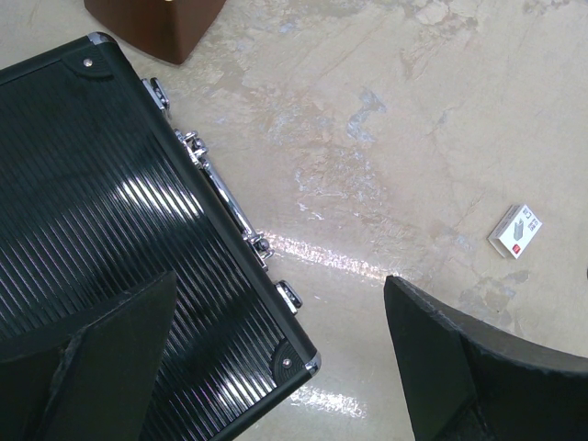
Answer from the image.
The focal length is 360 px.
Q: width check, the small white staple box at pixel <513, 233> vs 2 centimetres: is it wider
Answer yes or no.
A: Yes
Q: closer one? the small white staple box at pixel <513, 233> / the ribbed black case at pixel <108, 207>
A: The ribbed black case
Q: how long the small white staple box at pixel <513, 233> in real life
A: 5.4 centimetres
